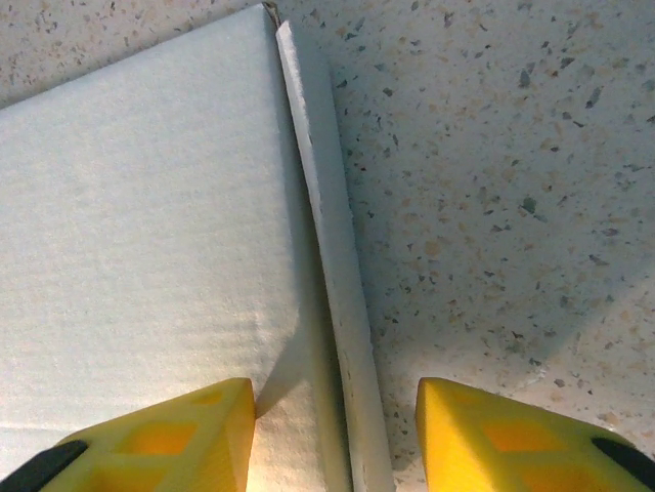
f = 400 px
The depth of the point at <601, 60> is 0.093m.
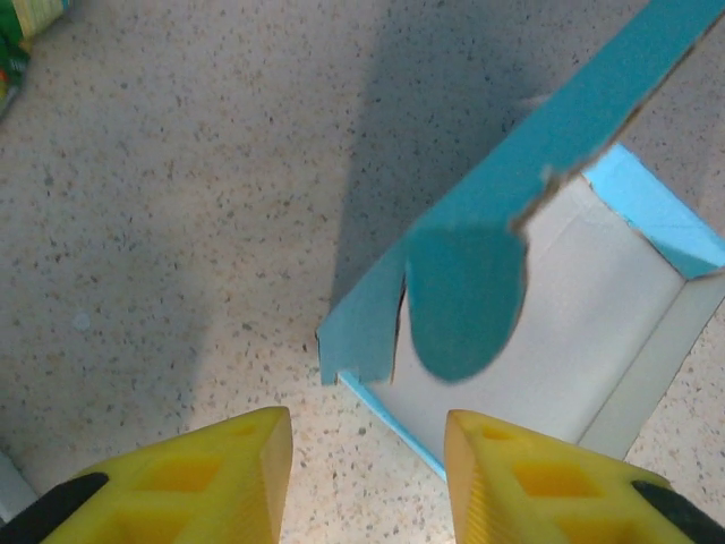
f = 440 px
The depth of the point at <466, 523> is 0.077m.
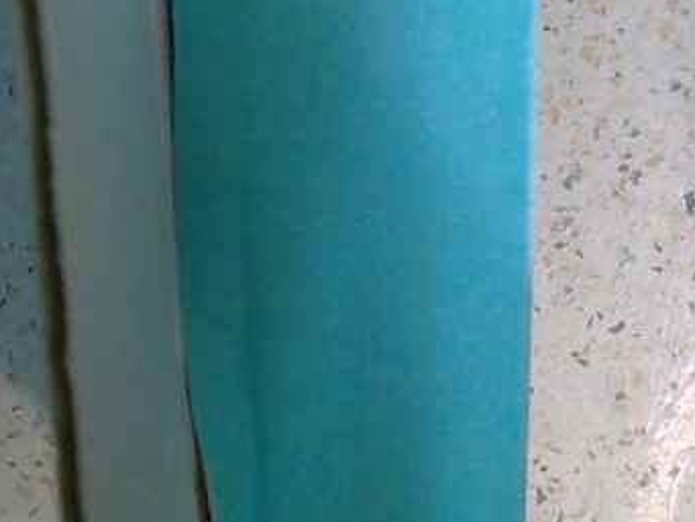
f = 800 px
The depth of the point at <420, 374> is 0.055m.
